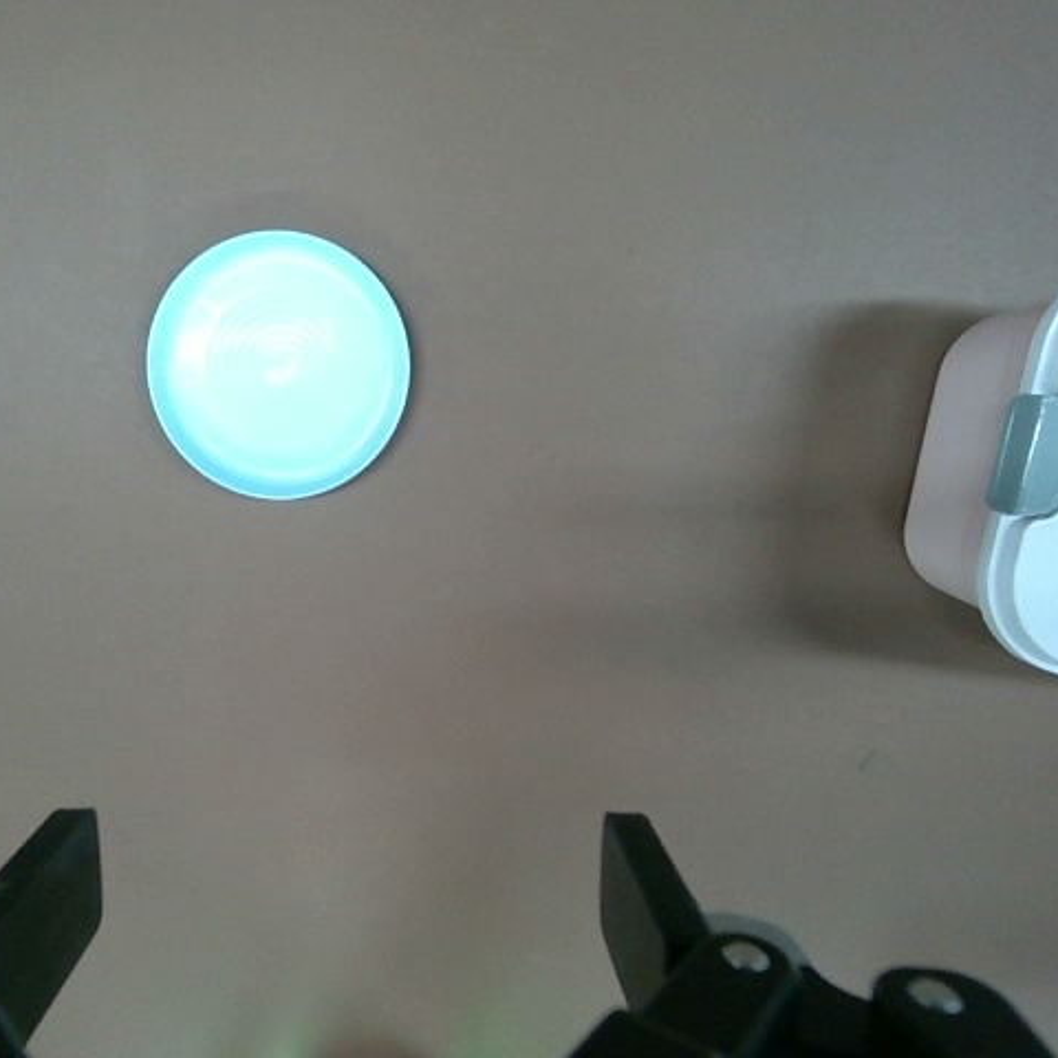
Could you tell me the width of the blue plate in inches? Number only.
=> 7.4
